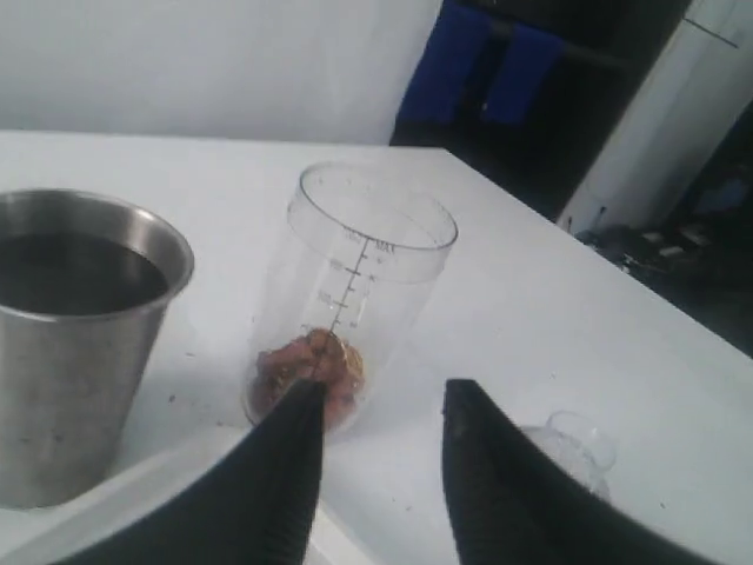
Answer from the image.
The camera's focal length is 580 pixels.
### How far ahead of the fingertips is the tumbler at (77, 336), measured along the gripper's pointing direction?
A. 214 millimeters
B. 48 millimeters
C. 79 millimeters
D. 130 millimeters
C

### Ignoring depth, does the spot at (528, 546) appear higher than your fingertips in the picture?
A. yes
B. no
B

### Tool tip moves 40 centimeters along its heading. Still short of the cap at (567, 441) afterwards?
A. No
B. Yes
A

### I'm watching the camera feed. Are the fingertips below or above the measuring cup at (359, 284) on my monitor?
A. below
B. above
A

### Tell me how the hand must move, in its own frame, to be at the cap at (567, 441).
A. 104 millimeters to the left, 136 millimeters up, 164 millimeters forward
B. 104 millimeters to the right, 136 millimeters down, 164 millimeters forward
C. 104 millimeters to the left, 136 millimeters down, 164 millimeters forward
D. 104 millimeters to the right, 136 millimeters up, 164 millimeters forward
B

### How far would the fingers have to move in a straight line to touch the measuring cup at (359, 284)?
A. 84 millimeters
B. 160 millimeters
B

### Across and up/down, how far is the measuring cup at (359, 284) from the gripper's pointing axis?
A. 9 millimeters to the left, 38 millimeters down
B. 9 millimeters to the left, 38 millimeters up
A

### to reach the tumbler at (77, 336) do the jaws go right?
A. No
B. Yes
A

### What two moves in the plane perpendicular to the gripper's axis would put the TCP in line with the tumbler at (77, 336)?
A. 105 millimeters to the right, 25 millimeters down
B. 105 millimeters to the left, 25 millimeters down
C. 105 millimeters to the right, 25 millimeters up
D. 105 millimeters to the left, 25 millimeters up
B

